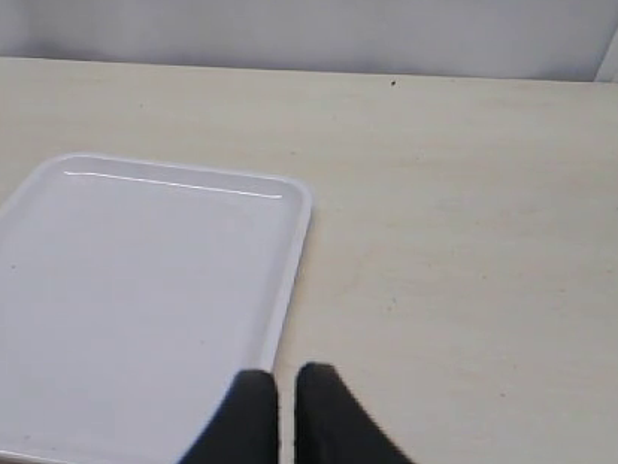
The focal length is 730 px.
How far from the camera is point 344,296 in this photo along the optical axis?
1.394 ft

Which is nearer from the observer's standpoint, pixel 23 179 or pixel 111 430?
pixel 111 430

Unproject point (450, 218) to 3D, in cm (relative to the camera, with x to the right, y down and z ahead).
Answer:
(9.4, -0.9, 50.3)

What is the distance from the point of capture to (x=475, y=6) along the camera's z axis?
661 mm

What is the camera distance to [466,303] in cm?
43.1

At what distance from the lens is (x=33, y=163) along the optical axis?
51.6 cm

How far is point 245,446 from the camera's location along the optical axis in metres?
0.09

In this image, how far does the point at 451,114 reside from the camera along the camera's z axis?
63.1 centimetres

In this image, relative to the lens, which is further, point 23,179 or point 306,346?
point 23,179

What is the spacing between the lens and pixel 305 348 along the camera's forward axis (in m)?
0.39

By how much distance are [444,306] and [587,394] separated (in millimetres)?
86

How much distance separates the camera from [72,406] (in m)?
0.34

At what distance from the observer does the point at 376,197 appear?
0.52 meters

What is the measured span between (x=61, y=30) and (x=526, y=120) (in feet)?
1.37

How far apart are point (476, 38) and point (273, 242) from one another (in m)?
0.33

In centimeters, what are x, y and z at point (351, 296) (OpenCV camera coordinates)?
(2.4, 3.7, 42.5)

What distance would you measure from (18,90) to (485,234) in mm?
400

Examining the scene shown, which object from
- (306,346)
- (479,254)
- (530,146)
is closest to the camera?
(306,346)

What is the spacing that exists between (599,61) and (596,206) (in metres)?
0.22

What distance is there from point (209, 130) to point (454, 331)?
268 mm

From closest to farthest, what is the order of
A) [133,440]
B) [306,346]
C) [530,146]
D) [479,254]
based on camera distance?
[133,440] < [306,346] < [479,254] < [530,146]

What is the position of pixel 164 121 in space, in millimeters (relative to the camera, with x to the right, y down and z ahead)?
(-115, -89, 585)

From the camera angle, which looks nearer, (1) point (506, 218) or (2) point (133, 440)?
(2) point (133, 440)
